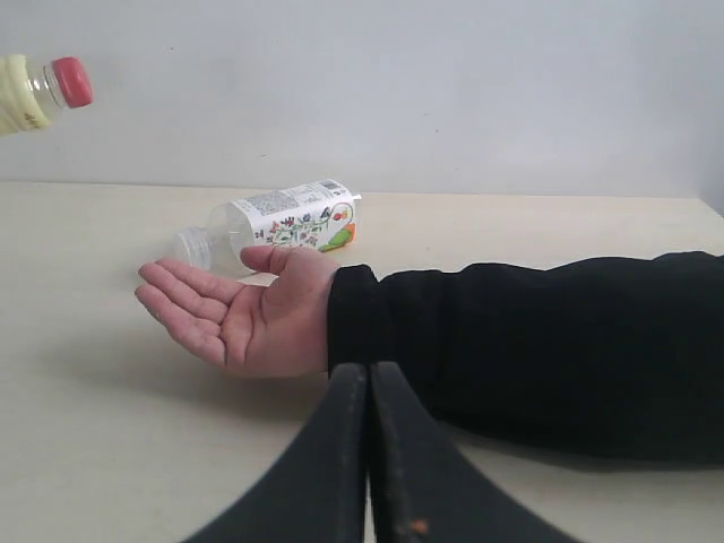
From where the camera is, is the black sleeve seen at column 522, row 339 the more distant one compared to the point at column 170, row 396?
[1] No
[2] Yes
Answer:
1
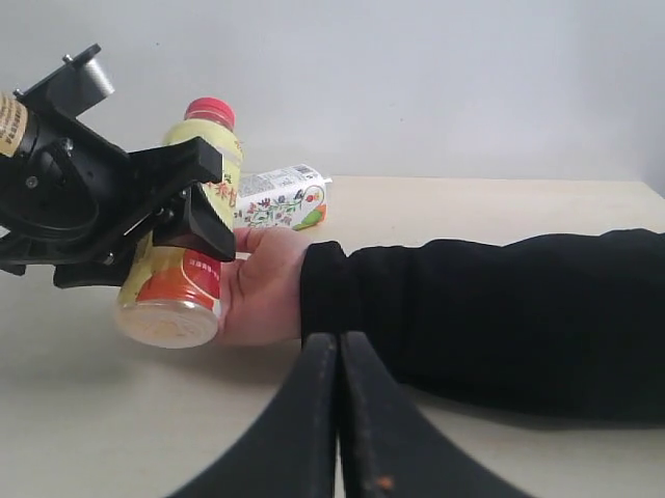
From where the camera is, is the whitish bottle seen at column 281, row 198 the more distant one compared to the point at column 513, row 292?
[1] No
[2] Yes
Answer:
2
